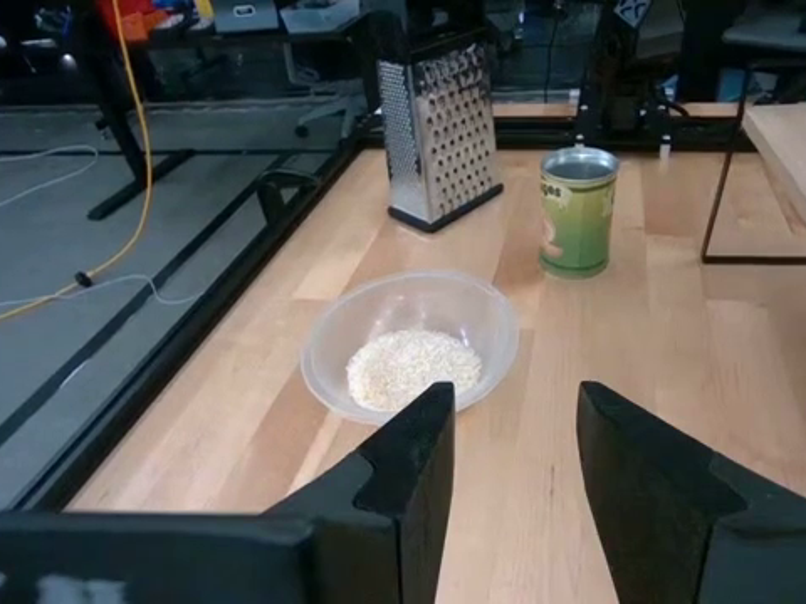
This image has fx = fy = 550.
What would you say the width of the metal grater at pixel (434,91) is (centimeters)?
12.1
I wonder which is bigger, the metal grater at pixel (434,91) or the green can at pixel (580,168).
metal grater
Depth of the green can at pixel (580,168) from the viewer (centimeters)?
48.1
